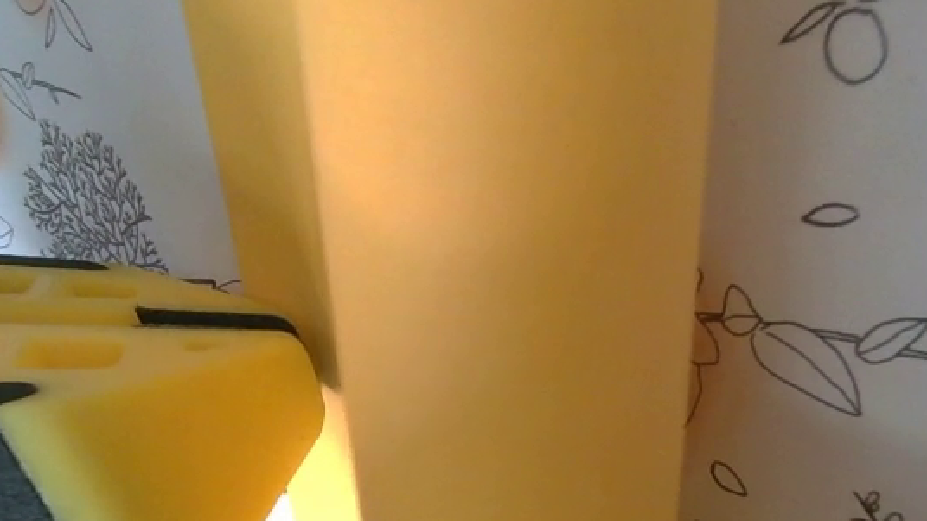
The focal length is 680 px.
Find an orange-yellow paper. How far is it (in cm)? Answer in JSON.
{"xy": [509, 92], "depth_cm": 4.5}
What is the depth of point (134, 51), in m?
0.10
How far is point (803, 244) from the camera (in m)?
0.06
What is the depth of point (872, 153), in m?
0.06
